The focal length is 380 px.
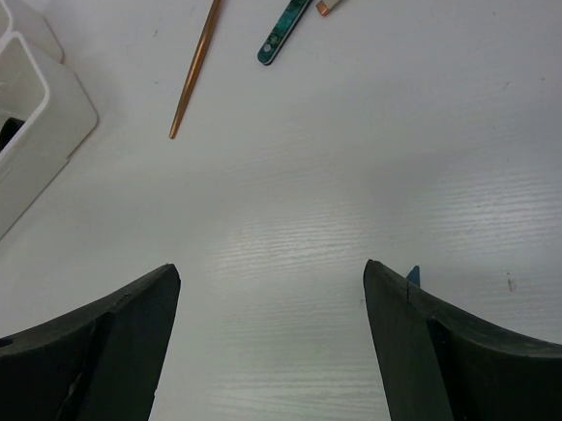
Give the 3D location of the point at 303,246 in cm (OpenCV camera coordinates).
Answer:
(1.6, 2.7, 28.2)

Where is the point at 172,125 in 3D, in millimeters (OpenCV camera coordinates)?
(-96, -76, 341)

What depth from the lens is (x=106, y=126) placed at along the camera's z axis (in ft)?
1.246

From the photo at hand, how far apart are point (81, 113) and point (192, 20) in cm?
13.4

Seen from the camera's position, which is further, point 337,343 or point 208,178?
point 208,178

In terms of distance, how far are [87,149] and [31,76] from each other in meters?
0.096

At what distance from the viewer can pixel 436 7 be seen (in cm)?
26.2

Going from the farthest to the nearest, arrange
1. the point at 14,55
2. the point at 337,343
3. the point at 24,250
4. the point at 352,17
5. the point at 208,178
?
1. the point at 24,250
2. the point at 14,55
3. the point at 208,178
4. the point at 352,17
5. the point at 337,343

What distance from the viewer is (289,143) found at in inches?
11.65

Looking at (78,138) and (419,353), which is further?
(78,138)

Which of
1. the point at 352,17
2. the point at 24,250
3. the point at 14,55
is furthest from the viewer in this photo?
the point at 24,250

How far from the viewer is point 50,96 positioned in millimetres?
325

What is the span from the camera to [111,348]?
9.1cm

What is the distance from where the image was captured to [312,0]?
0.301 m

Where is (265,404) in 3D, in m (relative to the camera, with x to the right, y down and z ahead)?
(-0.012, 0.145, 0.280)

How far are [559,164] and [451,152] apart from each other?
6.0cm

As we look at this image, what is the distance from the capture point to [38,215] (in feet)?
1.343

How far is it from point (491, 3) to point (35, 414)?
30.7 centimetres

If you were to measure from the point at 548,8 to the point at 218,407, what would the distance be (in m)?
0.358

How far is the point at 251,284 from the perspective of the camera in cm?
29.6

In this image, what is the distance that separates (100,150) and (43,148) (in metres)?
0.049

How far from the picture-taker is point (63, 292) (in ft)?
1.252

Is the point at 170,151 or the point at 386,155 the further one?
the point at 170,151
